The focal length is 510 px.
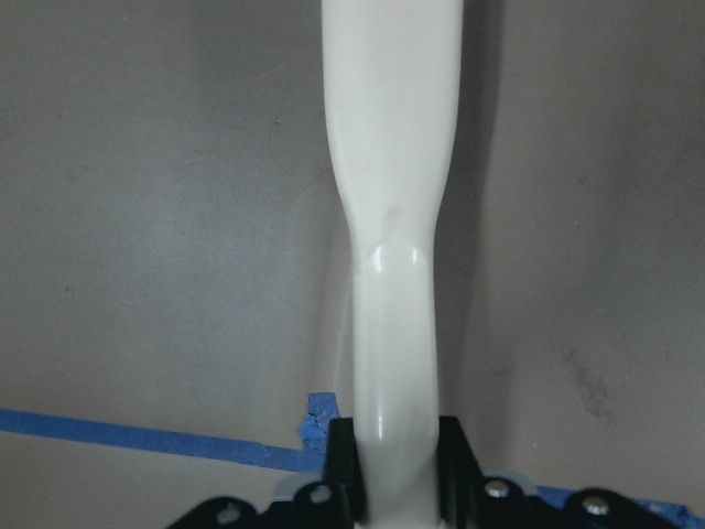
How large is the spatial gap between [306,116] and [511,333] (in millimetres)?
115

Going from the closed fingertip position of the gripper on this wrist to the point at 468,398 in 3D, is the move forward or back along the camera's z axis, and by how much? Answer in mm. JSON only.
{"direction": "forward", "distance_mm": 45}

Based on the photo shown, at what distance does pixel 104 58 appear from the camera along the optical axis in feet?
0.630

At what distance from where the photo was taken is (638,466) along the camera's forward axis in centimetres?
20.7

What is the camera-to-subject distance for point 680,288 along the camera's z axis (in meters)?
0.196

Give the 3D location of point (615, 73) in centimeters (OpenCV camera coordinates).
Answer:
(9.5, -7.0, 18.6)

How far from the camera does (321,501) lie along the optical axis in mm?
110

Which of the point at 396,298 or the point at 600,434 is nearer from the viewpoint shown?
the point at 396,298

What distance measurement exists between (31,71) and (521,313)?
0.688ft

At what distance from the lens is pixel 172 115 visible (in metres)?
0.194

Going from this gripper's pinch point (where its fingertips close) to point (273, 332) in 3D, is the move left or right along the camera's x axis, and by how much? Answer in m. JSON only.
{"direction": "left", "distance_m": 0.044}

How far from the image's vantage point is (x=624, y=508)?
0.102 m

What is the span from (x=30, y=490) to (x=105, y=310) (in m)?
0.089

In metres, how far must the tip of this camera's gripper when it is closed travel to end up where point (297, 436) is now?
0.061

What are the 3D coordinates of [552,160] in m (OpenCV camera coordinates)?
(0.074, -0.039, 0.191)

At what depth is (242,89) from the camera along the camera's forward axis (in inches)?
7.53

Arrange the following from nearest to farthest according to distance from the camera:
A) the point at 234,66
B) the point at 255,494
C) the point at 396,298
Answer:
the point at 396,298 < the point at 234,66 < the point at 255,494

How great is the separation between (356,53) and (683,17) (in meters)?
0.126

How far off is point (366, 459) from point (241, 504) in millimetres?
46

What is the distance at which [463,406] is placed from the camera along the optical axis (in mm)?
205

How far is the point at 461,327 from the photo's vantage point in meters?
0.201

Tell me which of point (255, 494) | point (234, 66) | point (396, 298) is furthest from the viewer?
point (255, 494)

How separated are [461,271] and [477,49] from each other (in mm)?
82

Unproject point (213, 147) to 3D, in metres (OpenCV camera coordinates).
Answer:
(-0.054, -0.045, 0.195)

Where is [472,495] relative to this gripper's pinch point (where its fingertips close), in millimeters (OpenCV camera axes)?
(14, -7, -48)

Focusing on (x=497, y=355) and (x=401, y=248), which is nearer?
(x=401, y=248)
